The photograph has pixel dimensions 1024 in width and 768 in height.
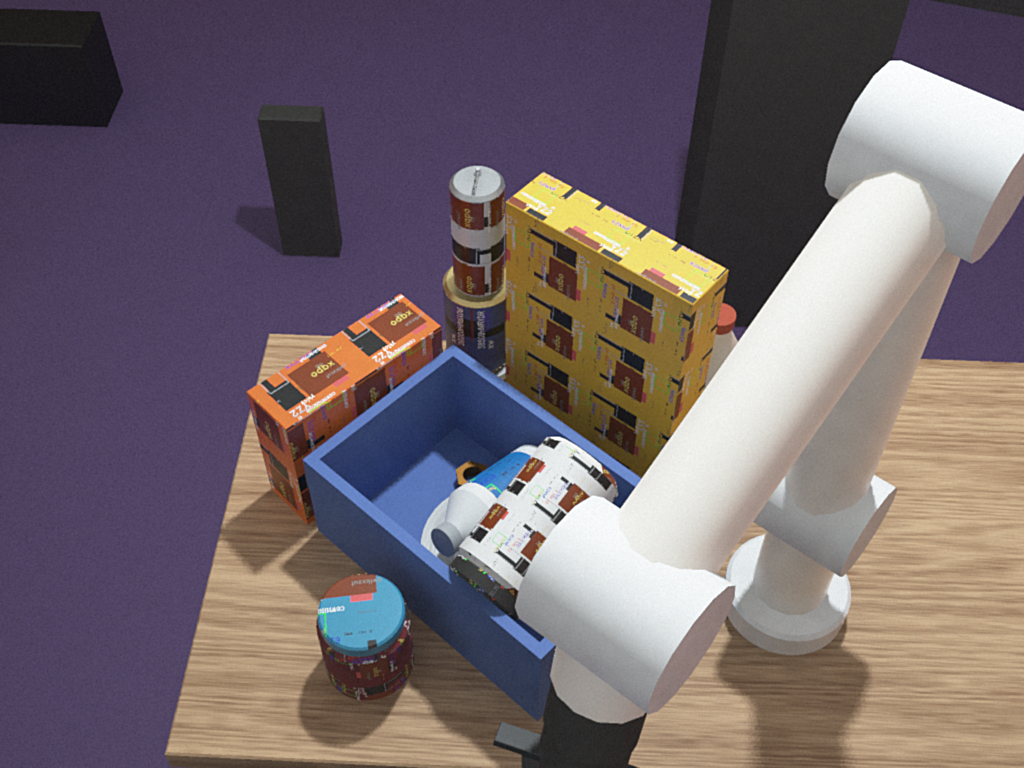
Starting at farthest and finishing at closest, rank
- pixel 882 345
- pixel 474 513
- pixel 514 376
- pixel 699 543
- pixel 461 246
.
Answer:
pixel 514 376
pixel 461 246
pixel 474 513
pixel 882 345
pixel 699 543

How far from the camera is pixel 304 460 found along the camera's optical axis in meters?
1.091

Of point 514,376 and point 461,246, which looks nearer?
point 461,246

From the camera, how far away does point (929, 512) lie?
120.2 cm

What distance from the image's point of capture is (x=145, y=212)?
2769mm

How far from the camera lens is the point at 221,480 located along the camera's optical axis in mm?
2265

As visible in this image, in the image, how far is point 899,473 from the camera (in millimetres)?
1234

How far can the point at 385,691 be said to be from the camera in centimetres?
105.3

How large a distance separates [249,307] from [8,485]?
0.623m

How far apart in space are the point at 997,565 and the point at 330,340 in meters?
0.699

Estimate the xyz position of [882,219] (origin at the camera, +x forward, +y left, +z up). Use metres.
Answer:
(0.675, -0.215, 0.095)

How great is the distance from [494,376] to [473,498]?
0.140 metres

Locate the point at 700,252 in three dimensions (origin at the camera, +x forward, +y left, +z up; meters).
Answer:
(2.375, -0.385, 0.268)

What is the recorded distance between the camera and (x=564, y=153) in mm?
2923

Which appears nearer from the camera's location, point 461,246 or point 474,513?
point 474,513

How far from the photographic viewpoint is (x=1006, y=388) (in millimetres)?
1311

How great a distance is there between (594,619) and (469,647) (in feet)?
1.405
